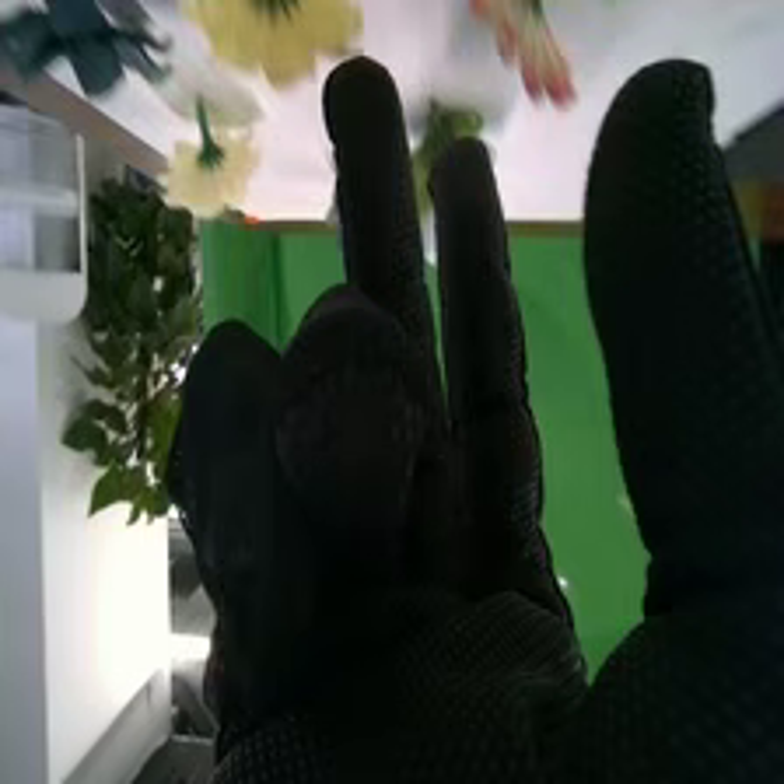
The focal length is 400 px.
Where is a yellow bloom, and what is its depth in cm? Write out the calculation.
Pixel: (201, 180)
Edges: (166, 175), (250, 175)
Size in pixels = 250 - 166 = 84 px
True size: about 3.7 cm
Depth = focal length * true size / size in pixels = 400 * 3.7 / 84 = 17.6 cm
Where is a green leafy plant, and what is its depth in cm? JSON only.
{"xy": [141, 313], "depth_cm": 255.4}
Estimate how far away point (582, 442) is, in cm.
120.1
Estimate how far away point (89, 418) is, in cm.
247.6
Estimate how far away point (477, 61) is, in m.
0.14
